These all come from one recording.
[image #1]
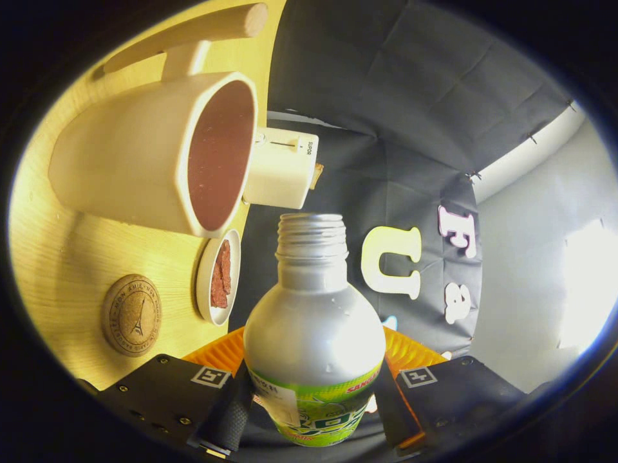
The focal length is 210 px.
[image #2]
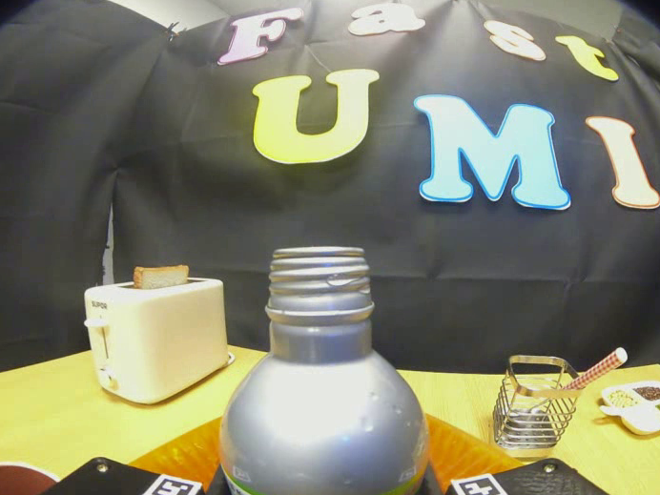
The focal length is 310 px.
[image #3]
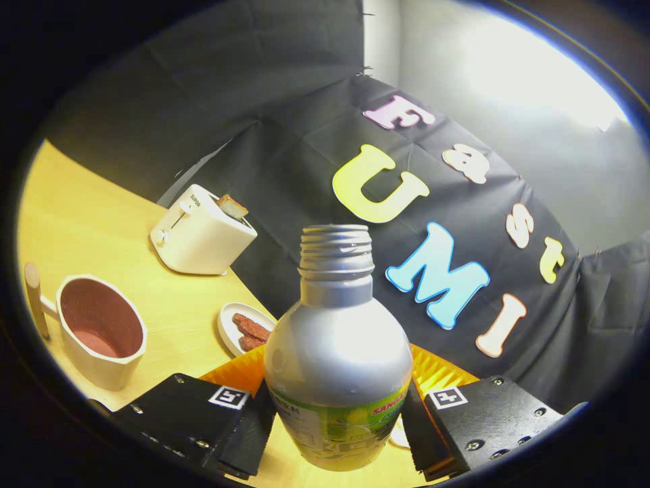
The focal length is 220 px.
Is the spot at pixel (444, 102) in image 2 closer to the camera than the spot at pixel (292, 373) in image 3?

no

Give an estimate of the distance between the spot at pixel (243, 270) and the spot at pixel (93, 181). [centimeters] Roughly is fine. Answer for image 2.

68

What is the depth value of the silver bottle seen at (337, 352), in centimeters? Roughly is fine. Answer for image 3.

7

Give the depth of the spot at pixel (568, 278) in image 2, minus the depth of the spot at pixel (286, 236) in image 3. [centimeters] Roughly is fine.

-25

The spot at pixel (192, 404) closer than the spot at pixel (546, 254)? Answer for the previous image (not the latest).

yes

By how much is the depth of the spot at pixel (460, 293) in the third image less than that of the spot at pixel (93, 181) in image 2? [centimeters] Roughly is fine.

14

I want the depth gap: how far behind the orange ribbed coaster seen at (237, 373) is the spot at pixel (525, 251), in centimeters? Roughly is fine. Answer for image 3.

60

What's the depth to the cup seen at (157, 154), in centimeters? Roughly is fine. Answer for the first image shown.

3

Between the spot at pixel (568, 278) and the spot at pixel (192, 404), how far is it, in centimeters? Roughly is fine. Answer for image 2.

70

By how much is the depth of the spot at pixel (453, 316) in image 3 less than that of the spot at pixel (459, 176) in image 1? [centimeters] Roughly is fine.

52

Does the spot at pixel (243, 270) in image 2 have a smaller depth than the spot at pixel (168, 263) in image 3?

no

